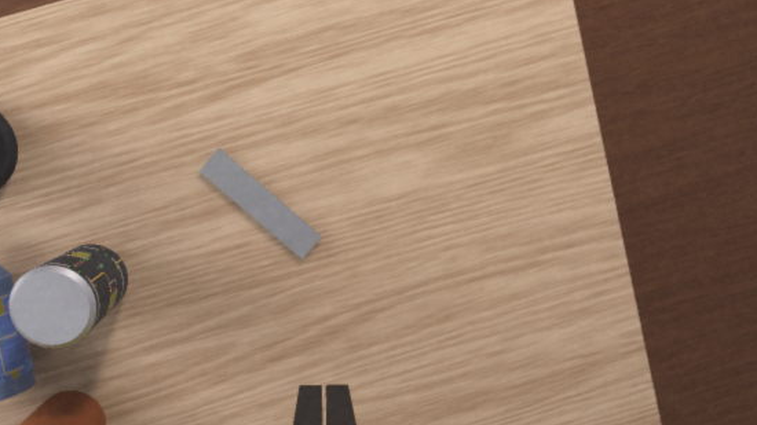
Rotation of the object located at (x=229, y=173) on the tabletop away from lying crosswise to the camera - 42°
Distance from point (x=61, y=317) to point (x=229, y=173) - 199mm
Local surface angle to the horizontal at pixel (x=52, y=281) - 0°
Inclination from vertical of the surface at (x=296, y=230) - 90°
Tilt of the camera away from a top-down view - 11°
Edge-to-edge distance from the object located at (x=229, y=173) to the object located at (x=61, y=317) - 111mm
